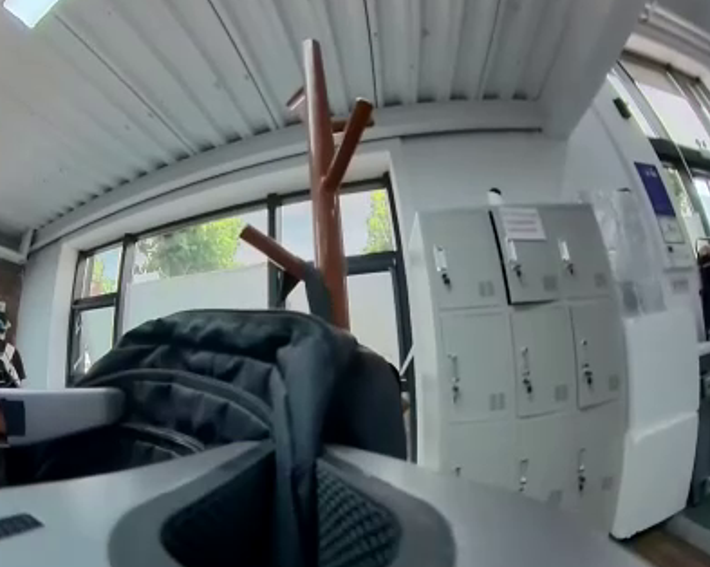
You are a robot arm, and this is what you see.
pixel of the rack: (324, 186)
